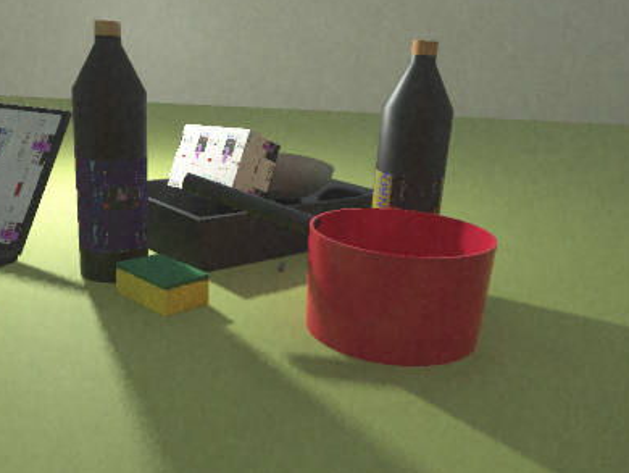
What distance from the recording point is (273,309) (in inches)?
30.01

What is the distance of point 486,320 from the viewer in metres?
0.78

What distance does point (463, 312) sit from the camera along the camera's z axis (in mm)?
646

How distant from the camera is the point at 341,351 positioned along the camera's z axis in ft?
2.17

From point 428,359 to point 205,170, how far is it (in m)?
0.49

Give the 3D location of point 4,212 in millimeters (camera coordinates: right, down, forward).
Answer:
(-431, -34, 883)

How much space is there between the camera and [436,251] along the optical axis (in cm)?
79.2

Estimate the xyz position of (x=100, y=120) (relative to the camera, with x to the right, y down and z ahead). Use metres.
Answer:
(-0.249, -0.135, 0.752)

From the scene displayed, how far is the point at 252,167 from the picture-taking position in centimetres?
94.1

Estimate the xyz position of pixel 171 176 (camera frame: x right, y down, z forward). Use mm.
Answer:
(-230, -95, 1036)

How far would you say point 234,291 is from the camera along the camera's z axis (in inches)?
31.88

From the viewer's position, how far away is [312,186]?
3.531 ft

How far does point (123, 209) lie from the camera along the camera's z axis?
787 millimetres
